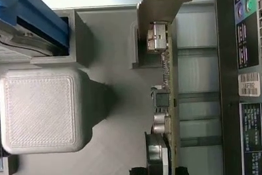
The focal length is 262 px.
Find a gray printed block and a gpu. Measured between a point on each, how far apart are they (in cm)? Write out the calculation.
Gray printed block: pixel (44, 110), depth ≈ 8.6 cm
Gpu: pixel (160, 159), depth ≈ 13.8 cm
Gap across the image ≈ 5.0 cm
Depth gap = 13.8 - 8.6 = 5.2 cm
Distance = √(gap across the image² + depth gap²) = √(5.0² + 5.2²) = 7.2 cm
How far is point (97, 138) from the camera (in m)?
0.226
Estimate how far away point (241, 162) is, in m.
0.218
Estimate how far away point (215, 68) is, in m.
0.230
